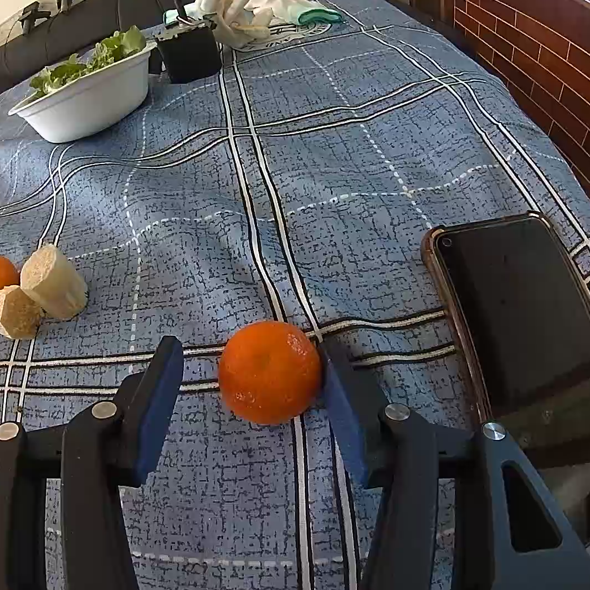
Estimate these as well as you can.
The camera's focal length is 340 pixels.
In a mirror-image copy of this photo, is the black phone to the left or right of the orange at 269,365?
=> left
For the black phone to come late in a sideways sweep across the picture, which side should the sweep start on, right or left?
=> left
